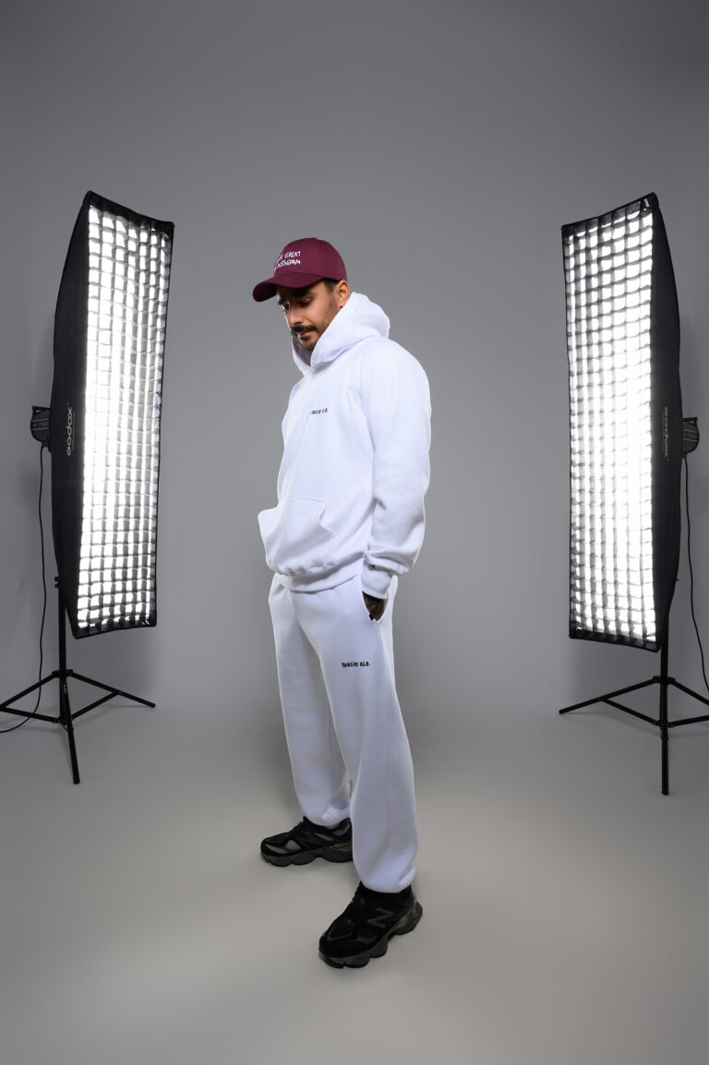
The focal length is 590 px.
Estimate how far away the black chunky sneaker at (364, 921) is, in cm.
143.8
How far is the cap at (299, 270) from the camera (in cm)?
155.5
